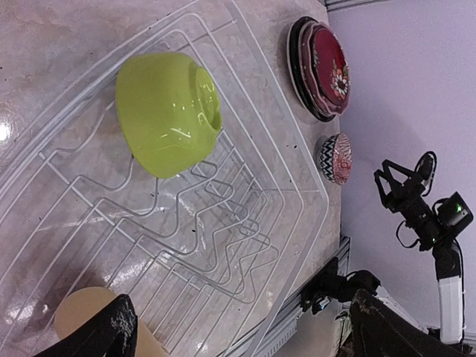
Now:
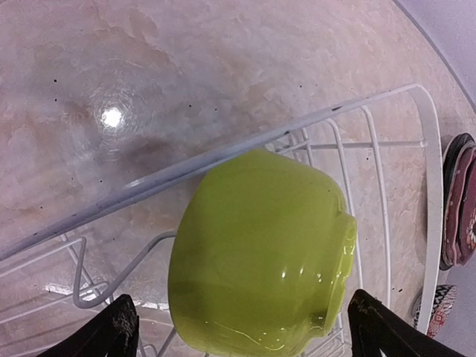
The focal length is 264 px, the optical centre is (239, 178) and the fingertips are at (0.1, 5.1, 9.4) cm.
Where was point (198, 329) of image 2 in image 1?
[143, 136]
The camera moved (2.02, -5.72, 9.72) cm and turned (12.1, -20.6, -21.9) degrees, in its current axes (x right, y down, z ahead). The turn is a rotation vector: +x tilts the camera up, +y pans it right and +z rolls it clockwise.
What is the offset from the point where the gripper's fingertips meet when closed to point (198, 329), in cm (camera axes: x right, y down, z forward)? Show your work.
Match in image 1: (143, 136)
Lens distortion: too large to triangulate
Estimated depth ≈ 8.8 cm
Right of the camera ≈ -1.6 cm
Down from the camera ≈ 5.7 cm
Offset = (right, down, depth) - fingertips = (-1.6, 5.7, 8.8) - (0.1, 5.1, 9.4) = (-1.7, 0.6, -0.6) cm
Is that point where the fingertips would close? yes
